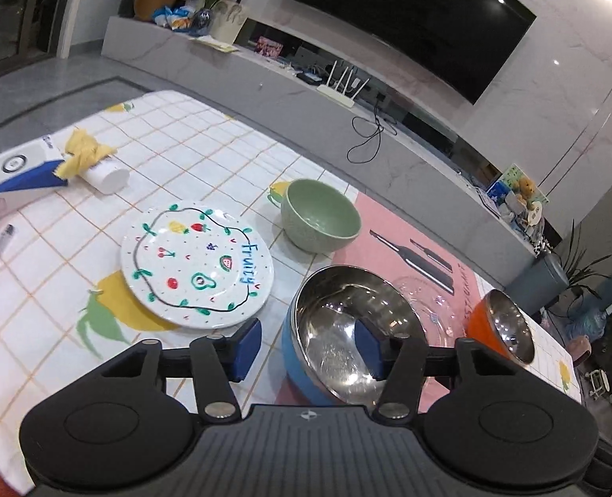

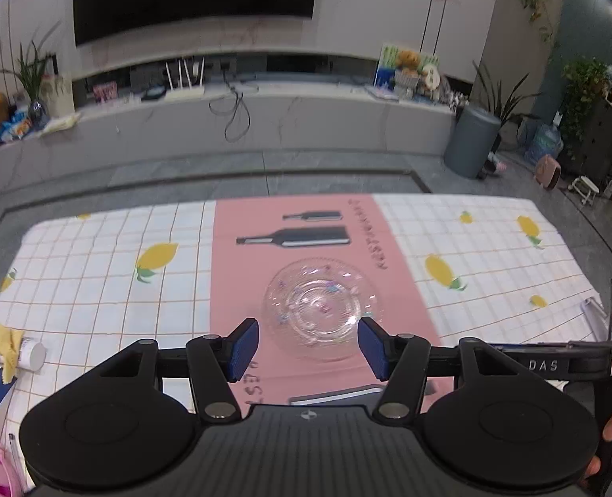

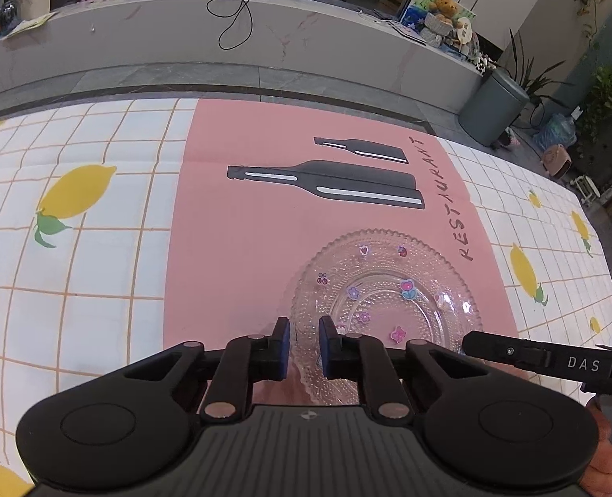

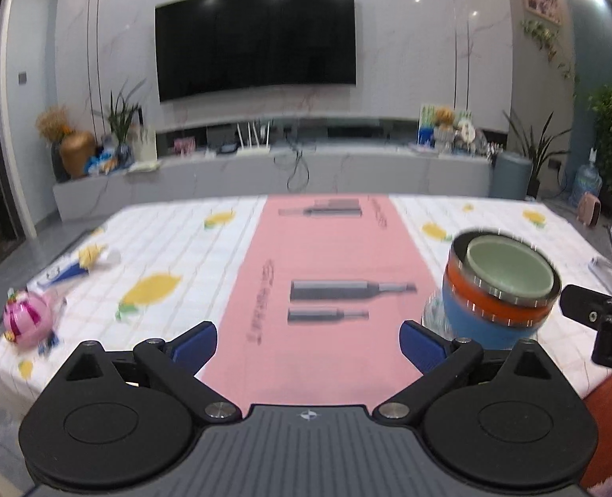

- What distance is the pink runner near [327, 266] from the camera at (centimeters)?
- 44.5 cm.
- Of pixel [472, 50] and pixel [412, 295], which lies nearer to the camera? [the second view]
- Pixel [412, 295].
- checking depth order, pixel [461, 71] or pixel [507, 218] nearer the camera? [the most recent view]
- Pixel [507, 218].
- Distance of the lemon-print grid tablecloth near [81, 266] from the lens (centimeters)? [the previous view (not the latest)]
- 14.9 cm.
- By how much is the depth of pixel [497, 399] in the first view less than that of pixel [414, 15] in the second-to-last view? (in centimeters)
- 100.7 cm.
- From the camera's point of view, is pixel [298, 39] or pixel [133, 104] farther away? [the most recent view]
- Pixel [133, 104].
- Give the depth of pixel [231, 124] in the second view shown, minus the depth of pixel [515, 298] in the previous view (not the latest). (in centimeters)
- 104.2 cm.
